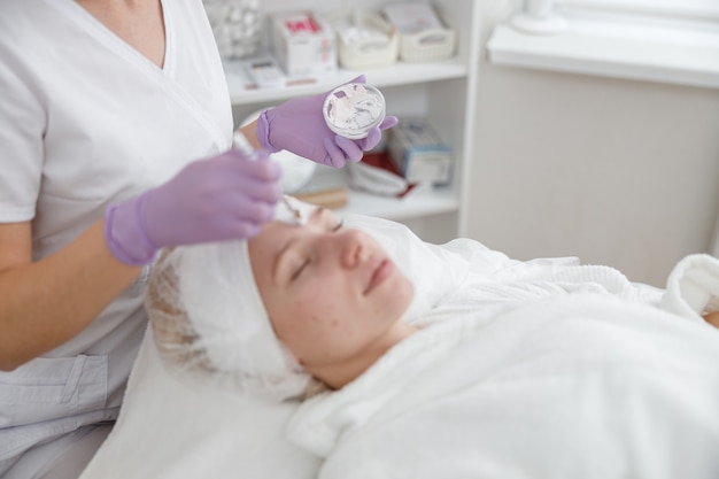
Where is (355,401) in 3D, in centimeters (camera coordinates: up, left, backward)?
(-23, 1, -108)

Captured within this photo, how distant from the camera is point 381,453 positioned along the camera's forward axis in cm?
102

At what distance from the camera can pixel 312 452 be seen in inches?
43.3

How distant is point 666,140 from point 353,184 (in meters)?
0.96

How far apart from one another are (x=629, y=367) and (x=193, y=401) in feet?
2.06

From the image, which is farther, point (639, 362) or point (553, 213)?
point (553, 213)

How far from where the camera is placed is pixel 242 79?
2168 mm

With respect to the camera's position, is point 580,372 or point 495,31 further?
point 495,31

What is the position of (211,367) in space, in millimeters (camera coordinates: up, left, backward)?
(-184, 213, -1104)

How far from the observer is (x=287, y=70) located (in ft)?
7.13

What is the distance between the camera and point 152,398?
3.88ft

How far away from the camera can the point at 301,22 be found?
2.22 m

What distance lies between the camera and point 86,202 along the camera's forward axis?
3.76 ft

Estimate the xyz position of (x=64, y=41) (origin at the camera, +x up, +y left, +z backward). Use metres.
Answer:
(0.29, 0.43, -1.12)

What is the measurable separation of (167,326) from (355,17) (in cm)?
150

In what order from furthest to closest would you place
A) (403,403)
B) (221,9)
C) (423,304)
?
(221,9) > (423,304) > (403,403)

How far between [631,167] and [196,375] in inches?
66.2

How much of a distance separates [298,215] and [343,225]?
0.47 ft

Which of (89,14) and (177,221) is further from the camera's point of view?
(89,14)

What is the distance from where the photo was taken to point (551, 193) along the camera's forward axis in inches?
98.7

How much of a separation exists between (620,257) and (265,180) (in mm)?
1873

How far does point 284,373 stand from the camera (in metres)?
1.12

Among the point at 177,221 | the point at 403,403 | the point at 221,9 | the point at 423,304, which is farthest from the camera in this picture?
the point at 221,9
